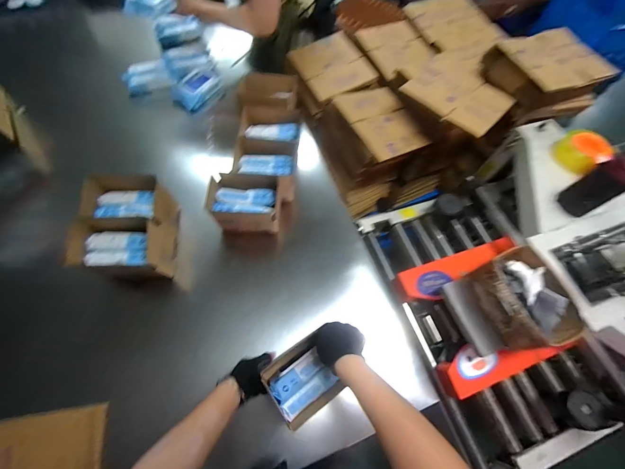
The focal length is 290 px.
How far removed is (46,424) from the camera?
24.28 inches

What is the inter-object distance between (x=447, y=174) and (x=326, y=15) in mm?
794

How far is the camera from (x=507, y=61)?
0.841 meters

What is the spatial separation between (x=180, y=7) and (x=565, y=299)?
1320mm

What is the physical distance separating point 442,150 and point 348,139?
38.4 centimetres

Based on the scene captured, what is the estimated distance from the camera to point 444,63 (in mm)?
903

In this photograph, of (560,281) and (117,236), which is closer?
(560,281)

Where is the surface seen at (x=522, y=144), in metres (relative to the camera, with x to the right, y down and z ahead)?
(0.624, -0.268, 0.867)

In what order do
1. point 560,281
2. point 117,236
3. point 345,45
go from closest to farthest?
1. point 560,281
2. point 117,236
3. point 345,45

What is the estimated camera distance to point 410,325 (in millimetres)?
792

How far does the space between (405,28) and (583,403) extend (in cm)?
128.1

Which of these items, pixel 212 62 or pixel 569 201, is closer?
pixel 569 201

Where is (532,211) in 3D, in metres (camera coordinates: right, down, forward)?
(0.563, -0.057, 0.745)

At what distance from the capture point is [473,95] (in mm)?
847

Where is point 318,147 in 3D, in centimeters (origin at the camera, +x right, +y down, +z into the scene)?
(2.3, -31.6, 105.9)

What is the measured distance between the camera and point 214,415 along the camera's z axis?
0.495 m

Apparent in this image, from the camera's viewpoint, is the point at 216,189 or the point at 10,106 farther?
the point at 10,106

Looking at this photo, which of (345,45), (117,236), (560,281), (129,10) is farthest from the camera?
(345,45)

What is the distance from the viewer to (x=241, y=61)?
120.2 centimetres

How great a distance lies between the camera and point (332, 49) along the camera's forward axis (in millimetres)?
1064

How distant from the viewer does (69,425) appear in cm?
61.3

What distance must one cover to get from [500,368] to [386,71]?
989 millimetres

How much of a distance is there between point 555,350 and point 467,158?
734 mm
